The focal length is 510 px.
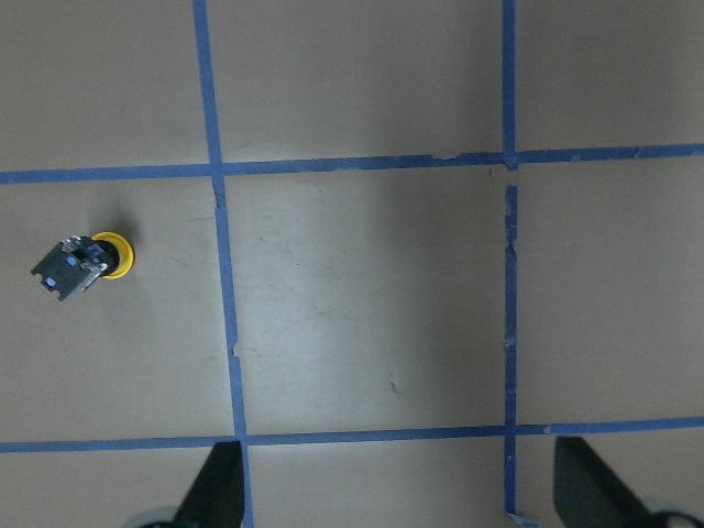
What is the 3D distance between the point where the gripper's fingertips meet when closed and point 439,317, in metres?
0.286

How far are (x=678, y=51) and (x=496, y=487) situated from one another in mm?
401

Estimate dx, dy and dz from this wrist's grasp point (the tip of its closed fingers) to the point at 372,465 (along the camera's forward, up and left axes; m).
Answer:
(0.303, -0.124, -0.003)

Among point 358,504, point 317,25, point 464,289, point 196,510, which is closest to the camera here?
point 196,510

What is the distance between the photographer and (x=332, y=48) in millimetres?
400

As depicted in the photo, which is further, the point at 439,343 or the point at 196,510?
the point at 439,343

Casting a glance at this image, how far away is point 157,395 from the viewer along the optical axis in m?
0.450

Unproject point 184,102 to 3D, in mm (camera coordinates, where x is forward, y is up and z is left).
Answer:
(406, 130, 136)

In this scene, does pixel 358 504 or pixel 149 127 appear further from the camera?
pixel 358 504

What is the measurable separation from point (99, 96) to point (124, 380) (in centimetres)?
23.9

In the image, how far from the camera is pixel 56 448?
0.458 meters

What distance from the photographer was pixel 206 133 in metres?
0.410

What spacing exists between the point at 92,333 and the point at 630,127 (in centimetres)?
48.1

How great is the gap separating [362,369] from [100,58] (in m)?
0.330

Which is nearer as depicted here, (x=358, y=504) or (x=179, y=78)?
(x=179, y=78)

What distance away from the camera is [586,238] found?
16.87 inches

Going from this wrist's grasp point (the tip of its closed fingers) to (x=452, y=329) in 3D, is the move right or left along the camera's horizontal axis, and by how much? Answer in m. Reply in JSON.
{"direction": "right", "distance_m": 0.072}

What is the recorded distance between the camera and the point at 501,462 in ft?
1.522

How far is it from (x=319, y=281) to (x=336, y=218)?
55mm

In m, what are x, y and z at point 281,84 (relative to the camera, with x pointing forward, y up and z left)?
(0.404, 0.144, 0.058)

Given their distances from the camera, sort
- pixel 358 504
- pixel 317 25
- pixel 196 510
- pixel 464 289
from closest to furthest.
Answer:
pixel 196 510, pixel 317 25, pixel 464 289, pixel 358 504

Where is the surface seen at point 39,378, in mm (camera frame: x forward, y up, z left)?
(446, -99, 277)

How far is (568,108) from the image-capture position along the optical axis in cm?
40.9

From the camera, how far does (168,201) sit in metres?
0.420

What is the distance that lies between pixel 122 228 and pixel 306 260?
0.154m

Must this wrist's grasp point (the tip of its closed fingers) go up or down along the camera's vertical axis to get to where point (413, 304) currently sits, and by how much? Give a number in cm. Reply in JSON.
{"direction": "up", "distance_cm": 2.5}

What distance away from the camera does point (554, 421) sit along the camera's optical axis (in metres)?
0.457
